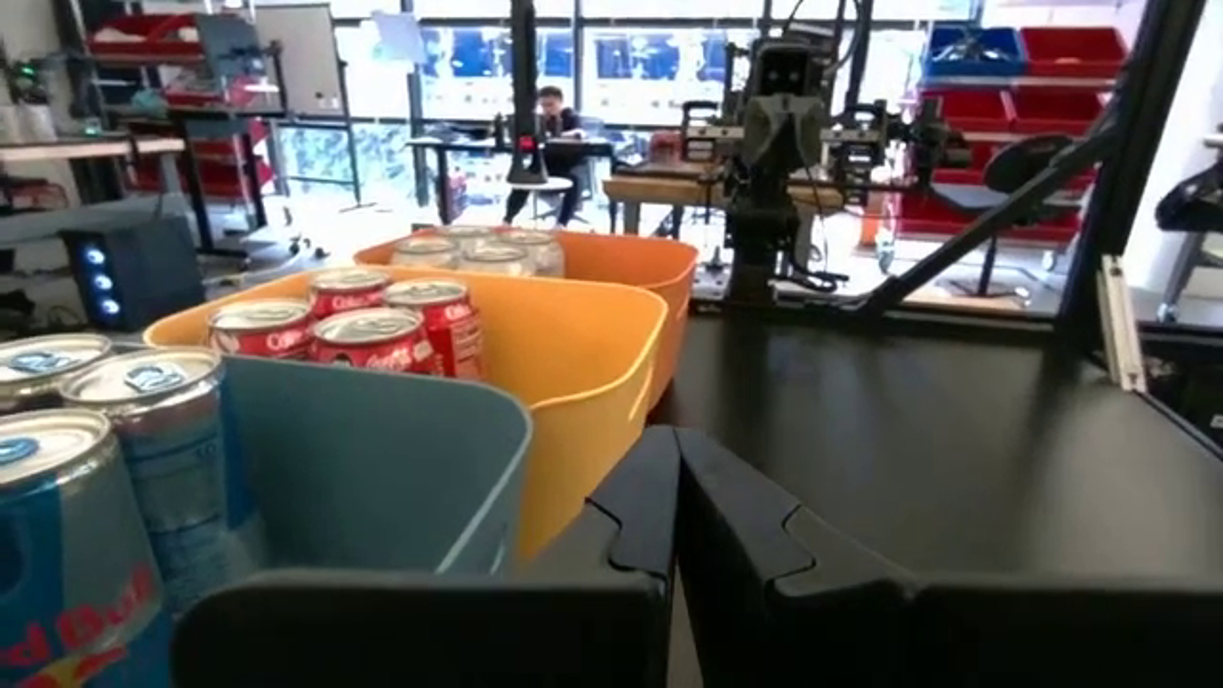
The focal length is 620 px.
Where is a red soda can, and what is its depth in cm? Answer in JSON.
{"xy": [430, 297], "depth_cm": 38.9}
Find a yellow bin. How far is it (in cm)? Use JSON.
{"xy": [570, 331], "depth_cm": 44.8}
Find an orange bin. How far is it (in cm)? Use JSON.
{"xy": [639, 260], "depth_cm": 60.7}
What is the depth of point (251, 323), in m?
0.337
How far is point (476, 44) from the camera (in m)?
3.794
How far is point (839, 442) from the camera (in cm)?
45.6
